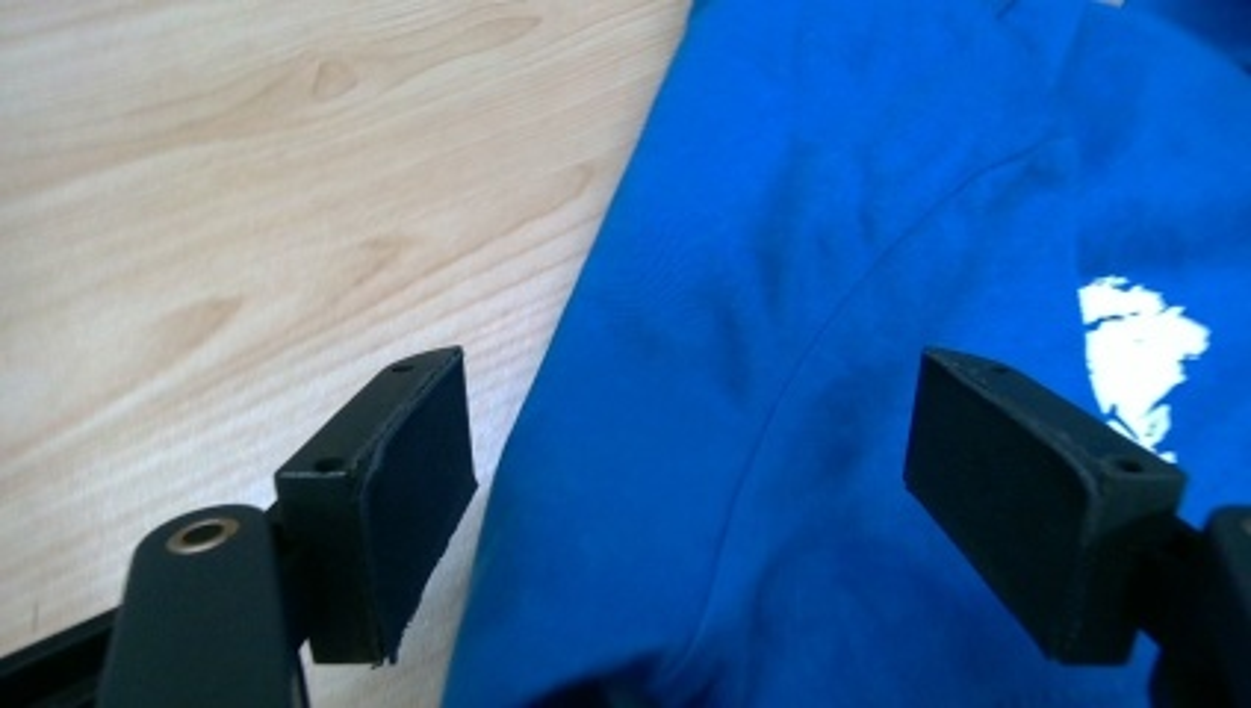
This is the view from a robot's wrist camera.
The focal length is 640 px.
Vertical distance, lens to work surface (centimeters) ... 11.6
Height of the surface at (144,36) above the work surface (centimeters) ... 0.0
